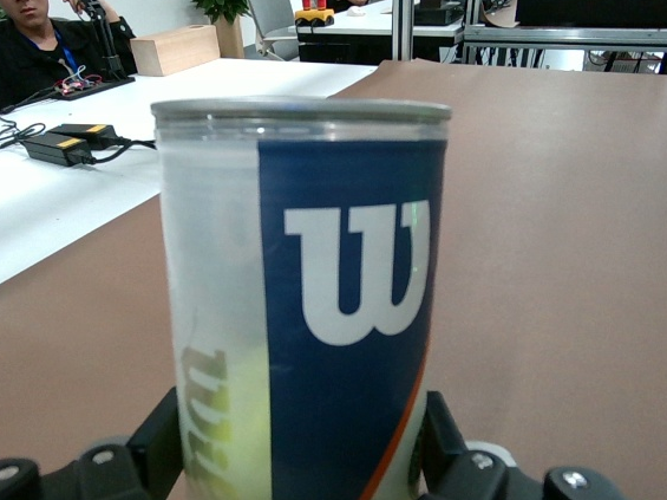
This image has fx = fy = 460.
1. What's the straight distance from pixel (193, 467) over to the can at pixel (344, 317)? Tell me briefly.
Just about 5.6 cm.
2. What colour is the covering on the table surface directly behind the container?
The table surface behind the container is covered in brown.
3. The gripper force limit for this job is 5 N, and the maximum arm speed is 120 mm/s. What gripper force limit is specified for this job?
5 N
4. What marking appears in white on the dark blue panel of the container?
A large stylised letter W appears on the panel.
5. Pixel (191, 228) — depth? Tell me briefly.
I'd estimate 9.1 cm.
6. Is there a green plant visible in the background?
Yes, a green plant is visible near the top of the photo.
